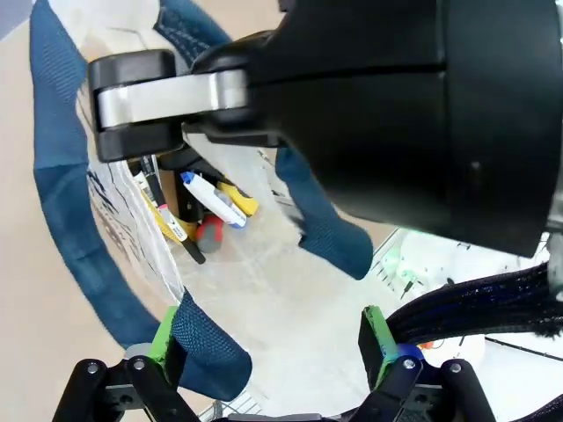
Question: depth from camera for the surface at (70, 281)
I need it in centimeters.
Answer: 33.0 cm.

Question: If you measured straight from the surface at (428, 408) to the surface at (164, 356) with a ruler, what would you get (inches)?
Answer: 3.7 in.

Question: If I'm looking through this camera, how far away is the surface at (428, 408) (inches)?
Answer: 3.4 in.

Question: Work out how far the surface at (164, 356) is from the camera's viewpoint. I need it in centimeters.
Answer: 9.7 cm.

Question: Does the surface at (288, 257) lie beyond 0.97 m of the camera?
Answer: Nope.

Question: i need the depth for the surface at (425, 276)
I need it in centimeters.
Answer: 70.2 cm.

